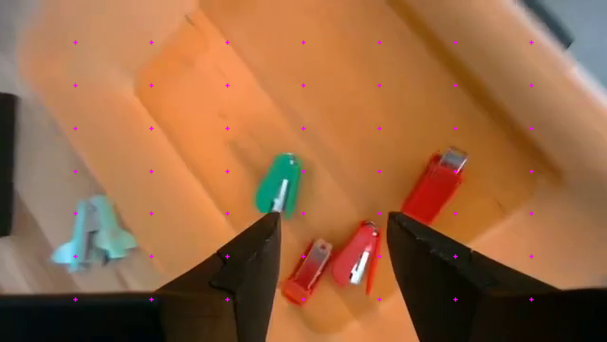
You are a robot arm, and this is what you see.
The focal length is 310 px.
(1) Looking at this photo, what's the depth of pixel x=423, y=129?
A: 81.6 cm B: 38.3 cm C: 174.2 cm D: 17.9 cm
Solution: D
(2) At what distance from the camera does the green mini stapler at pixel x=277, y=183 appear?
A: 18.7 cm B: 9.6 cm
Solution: A
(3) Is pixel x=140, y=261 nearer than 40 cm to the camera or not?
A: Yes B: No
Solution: A
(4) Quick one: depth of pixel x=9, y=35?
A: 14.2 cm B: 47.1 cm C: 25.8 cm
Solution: C
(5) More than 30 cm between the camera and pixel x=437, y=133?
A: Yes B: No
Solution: B
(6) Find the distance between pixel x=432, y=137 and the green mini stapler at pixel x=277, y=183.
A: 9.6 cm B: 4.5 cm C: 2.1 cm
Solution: A
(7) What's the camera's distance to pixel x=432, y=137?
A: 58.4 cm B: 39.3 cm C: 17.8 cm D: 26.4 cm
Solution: C
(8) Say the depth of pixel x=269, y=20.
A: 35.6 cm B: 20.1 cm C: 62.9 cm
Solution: B
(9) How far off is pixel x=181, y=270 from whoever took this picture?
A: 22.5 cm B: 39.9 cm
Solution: A
